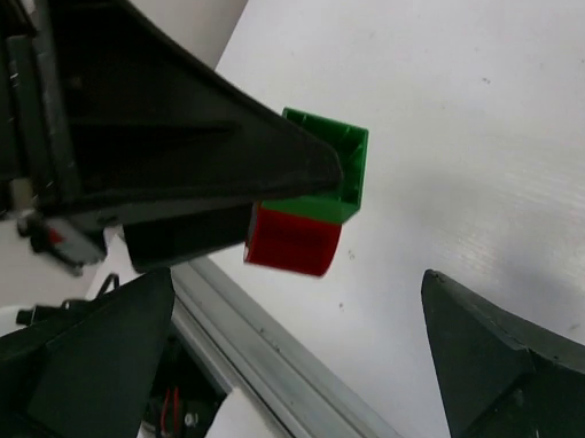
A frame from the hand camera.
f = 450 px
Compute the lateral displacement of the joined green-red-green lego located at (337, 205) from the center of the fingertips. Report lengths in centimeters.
1.4 centimeters to the right
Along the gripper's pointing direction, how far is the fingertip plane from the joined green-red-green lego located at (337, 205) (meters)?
0.024 meters
